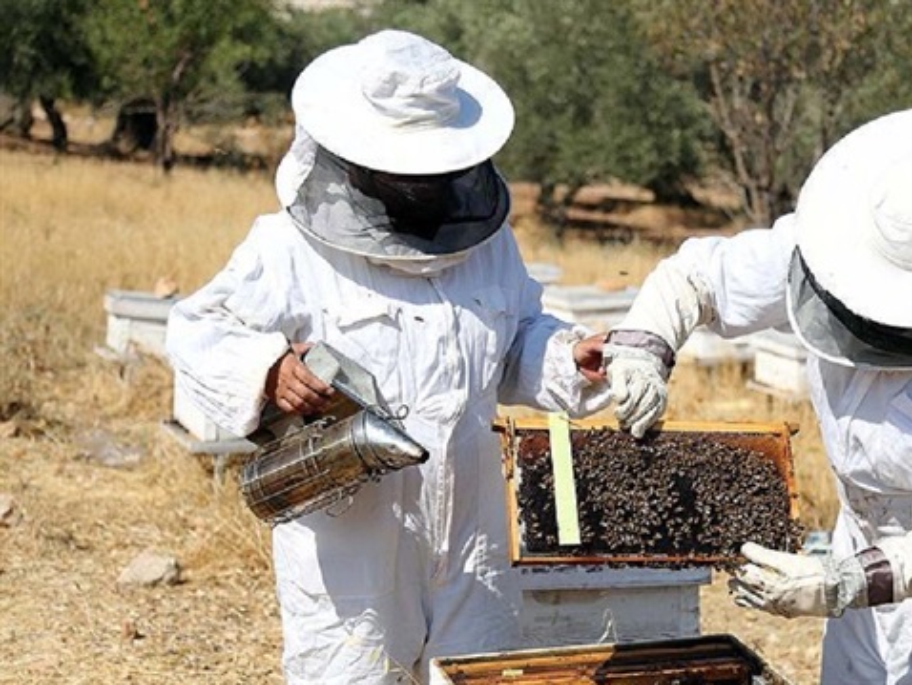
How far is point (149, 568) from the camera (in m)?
6.938
